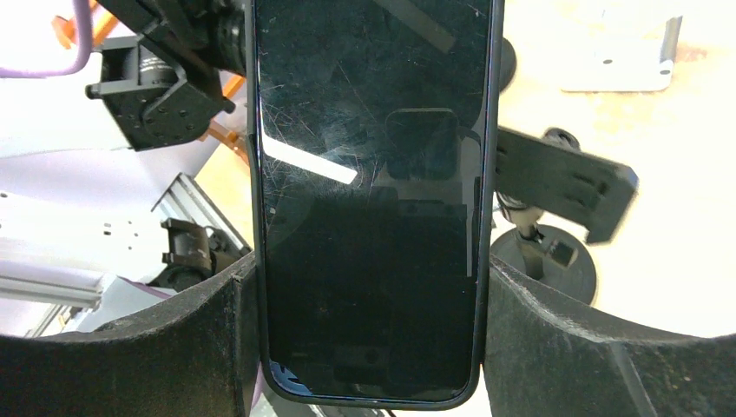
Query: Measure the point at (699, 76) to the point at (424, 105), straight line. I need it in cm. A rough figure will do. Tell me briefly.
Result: Around 46 centimeters, point to point.
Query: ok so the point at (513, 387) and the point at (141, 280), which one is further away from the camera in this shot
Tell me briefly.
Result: That would be the point at (141, 280).
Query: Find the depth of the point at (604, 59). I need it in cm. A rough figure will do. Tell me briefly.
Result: 39 centimeters from the camera.
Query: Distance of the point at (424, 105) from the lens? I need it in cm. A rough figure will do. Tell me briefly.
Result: Looks like 10 centimeters.
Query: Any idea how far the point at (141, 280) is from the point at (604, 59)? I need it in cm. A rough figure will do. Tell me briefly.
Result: It's about 58 centimeters.
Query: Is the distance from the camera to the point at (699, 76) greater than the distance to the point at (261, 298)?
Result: Yes
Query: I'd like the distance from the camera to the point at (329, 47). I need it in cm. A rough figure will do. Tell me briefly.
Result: Maybe 10 centimeters.
